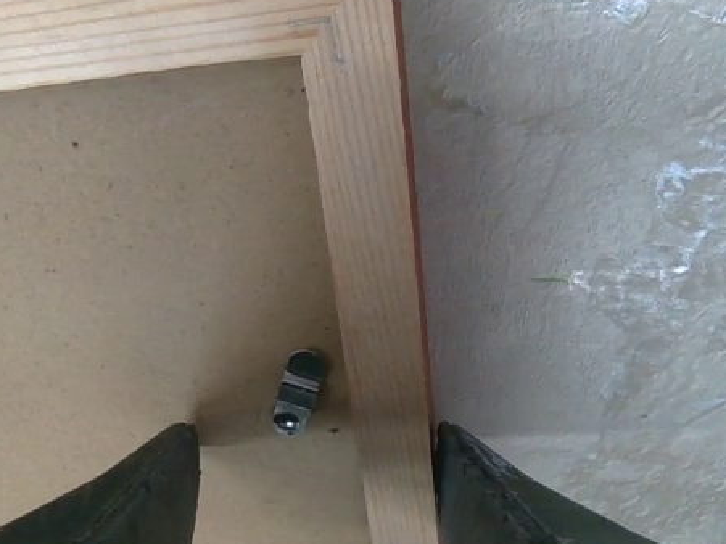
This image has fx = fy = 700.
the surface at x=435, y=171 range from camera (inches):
5
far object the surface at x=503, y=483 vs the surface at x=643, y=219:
surface at x=643, y=219
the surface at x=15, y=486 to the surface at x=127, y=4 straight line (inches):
5
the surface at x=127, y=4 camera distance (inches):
5
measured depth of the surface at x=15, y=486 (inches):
7
